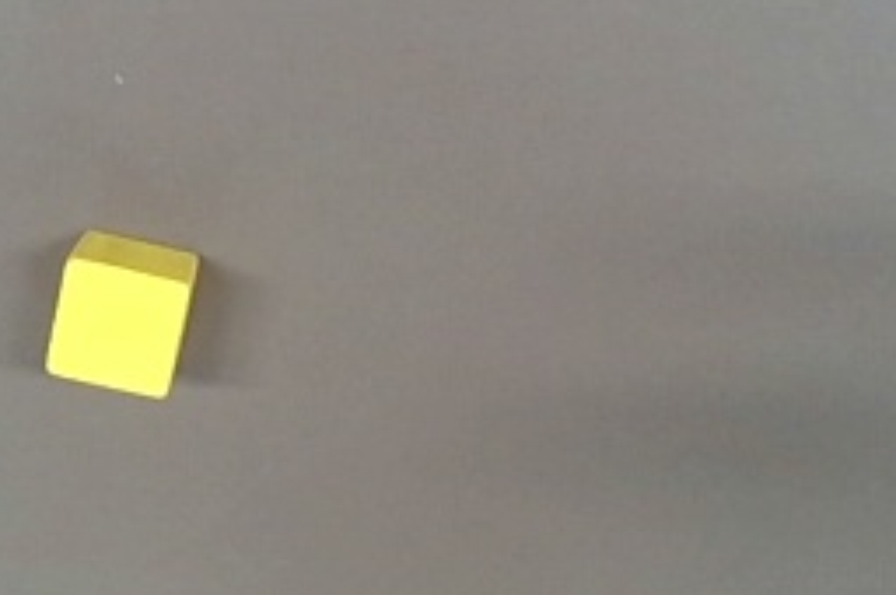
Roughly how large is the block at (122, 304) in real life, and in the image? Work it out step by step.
True size ≈ 6.1 cm
Opposite edges: (106, 385), (137, 238)
Size in pixels = √((137 − 106)² + (385 − 238)²) = 150 px
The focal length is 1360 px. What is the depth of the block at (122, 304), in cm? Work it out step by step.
Distance from the camera = focal length × true size / size in pixels = 1360 × 6.1 / 150 = 55.3 cm
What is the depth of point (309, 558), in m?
0.609
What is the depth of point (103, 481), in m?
0.600
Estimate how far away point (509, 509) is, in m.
0.604
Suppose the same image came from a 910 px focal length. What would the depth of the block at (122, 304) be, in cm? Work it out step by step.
Distance from the camera = focal length × true size / size in pixels = 910 × 6.1 / 150 = 37.0 cm
